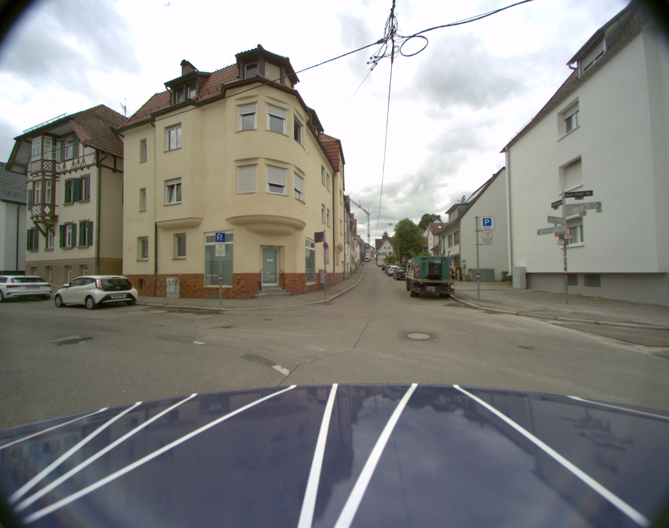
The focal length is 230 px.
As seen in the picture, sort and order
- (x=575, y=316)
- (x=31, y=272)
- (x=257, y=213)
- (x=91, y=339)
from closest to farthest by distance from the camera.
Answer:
1. (x=91, y=339)
2. (x=575, y=316)
3. (x=257, y=213)
4. (x=31, y=272)

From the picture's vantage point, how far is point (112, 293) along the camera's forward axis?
33.7ft

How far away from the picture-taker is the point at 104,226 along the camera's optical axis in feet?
53.6

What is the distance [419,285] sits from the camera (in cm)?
1158

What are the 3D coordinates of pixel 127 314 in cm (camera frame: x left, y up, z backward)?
(852, -197, -959)

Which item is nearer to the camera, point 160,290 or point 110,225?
point 160,290

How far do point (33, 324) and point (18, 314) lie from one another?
11.2ft

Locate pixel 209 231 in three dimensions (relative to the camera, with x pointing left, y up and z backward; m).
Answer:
(6.64, 1.83, -12.39)

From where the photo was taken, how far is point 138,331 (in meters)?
6.61

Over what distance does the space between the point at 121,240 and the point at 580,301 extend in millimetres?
27799

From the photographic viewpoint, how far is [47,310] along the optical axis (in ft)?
34.9

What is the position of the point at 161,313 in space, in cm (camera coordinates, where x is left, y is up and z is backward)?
(742, -198, -1000)

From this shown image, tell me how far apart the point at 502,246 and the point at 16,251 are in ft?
145

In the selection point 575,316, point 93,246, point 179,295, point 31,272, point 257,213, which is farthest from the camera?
point 31,272

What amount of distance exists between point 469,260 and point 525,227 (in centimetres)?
986

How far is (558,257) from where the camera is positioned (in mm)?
11916

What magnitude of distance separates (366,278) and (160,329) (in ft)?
95.8

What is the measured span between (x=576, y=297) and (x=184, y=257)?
21.6m

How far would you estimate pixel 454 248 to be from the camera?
2604 centimetres

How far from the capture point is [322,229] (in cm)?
1774

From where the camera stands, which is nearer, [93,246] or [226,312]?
[226,312]

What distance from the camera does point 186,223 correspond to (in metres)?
12.5

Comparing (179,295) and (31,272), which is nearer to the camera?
(179,295)
